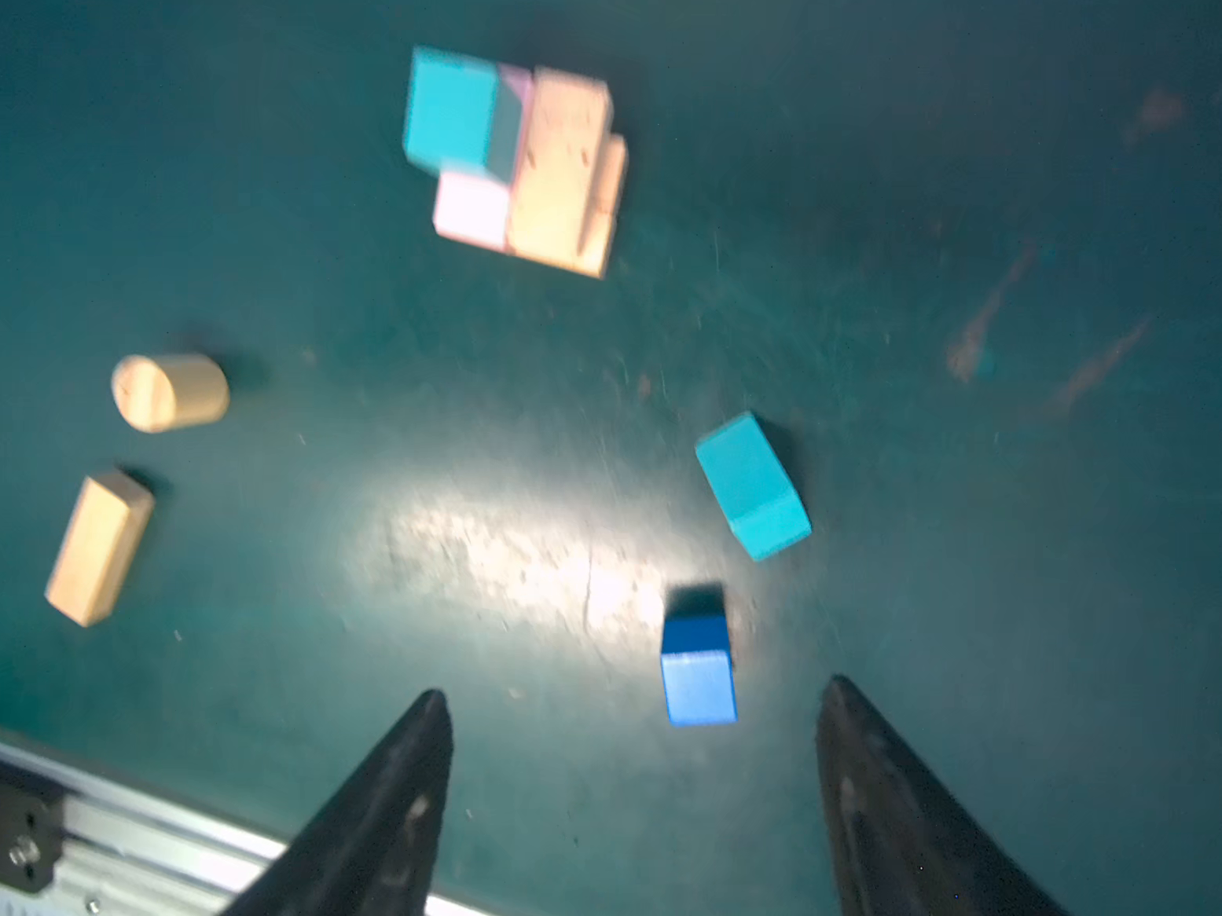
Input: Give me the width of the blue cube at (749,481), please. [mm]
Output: 30 mm wide.
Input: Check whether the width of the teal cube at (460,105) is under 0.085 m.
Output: yes
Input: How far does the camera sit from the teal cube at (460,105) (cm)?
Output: Close to 17.7 cm.
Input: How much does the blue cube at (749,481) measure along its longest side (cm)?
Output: Best guess, 5.7 cm.
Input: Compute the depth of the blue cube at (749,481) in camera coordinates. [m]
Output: Maybe 0.222 m.
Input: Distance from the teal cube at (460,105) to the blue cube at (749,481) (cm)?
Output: Somewhere around 16.9 cm.
